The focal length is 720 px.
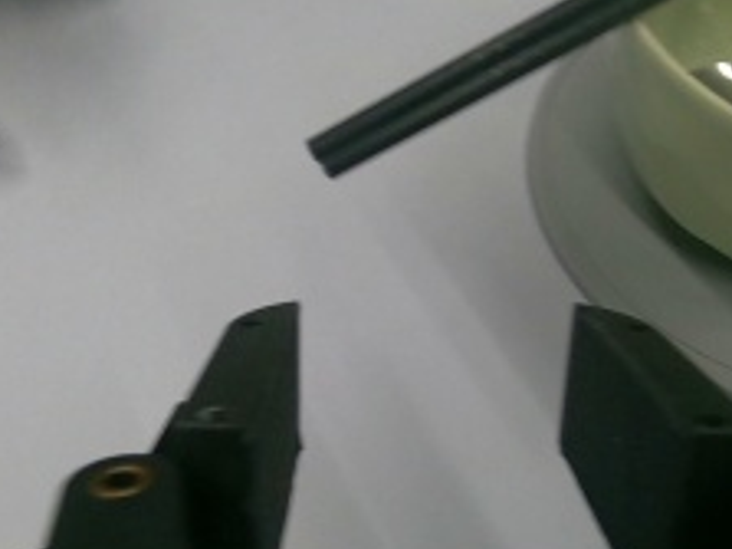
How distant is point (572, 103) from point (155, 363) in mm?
144

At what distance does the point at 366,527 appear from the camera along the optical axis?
16.1 cm

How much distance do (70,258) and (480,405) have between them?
0.412 ft

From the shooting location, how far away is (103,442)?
0.18 meters

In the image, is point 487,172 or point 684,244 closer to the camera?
point 684,244

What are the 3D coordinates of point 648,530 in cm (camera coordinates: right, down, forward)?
(3.0, 2.7, 7.5)

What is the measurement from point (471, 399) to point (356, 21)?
0.15m

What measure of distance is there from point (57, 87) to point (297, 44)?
0.279 ft

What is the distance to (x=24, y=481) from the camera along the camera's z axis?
0.568 ft

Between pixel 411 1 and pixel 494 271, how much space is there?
11.8 cm

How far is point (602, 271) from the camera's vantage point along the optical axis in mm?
187

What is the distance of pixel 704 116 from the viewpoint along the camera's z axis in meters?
0.13

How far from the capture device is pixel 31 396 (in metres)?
0.19

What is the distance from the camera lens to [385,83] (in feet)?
0.78

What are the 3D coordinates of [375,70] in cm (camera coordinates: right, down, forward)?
(0.3, -6.8, 24.2)

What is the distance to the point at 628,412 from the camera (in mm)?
80

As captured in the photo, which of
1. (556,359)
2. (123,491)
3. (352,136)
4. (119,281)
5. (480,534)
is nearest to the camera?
(123,491)

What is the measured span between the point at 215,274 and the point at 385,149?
3.58 inches

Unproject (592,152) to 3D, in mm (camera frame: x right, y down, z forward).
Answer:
(66, -35, 208)

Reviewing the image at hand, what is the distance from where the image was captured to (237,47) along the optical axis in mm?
254

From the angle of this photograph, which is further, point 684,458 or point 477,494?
point 477,494

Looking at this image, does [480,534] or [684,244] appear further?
[684,244]

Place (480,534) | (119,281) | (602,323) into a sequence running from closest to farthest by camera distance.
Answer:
1. (602,323)
2. (480,534)
3. (119,281)
